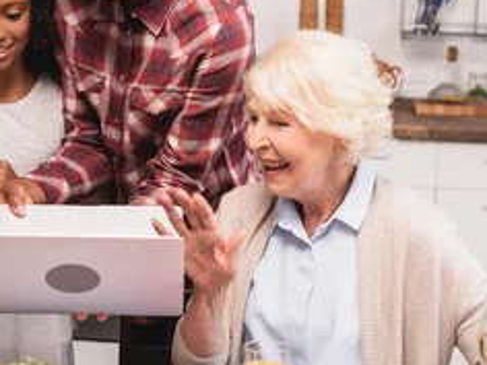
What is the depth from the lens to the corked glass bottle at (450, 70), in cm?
477.9
